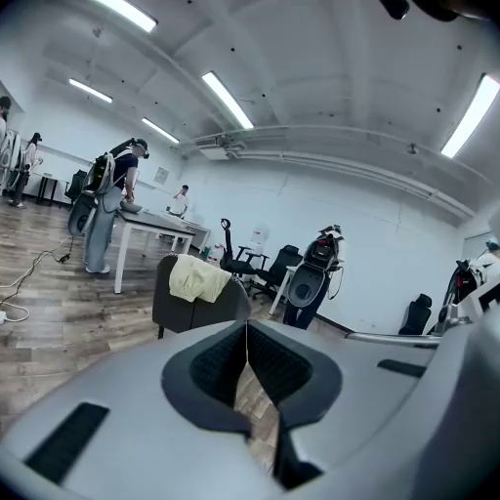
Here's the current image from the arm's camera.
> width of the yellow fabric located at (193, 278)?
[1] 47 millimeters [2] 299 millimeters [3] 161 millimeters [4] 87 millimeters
3
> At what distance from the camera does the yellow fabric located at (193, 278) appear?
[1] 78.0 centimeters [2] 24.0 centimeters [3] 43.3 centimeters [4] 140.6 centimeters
3
